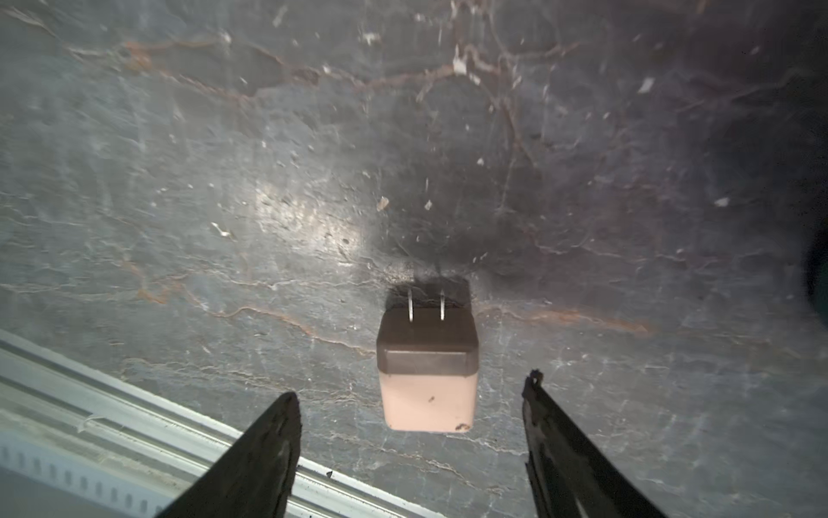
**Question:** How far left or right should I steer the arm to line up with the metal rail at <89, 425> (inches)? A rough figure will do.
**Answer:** 8 inches to the left.

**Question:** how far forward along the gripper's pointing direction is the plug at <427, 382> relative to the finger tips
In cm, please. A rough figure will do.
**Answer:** Approx. 2 centimetres.

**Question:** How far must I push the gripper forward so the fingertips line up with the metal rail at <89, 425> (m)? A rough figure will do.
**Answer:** Approx. 0.06 metres.

